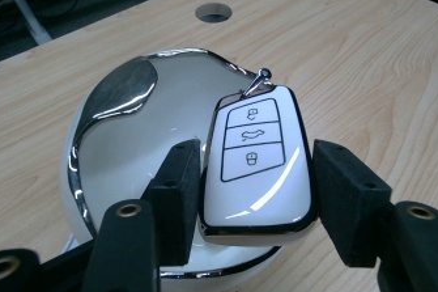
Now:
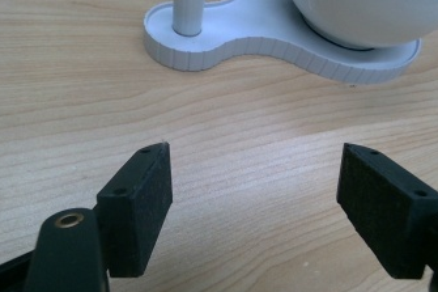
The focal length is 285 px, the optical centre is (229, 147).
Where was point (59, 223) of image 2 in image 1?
on the gripper
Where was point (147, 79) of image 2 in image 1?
out of view
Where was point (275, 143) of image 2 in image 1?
out of view
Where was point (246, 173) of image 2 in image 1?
out of view
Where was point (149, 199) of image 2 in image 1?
on the gripper
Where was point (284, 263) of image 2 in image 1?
out of view
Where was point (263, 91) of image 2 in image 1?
out of view
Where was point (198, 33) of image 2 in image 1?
out of view
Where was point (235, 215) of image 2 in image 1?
out of view
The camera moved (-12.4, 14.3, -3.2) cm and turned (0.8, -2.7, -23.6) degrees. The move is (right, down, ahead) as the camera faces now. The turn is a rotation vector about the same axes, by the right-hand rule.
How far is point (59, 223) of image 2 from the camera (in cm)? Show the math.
Same point in image 1: it moves with the camera, so can't triangulate
Depth ≈ 6.5 cm
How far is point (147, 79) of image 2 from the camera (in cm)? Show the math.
Same point in image 1: out of view, so can't triangulate
Depth ≈ 18.2 cm
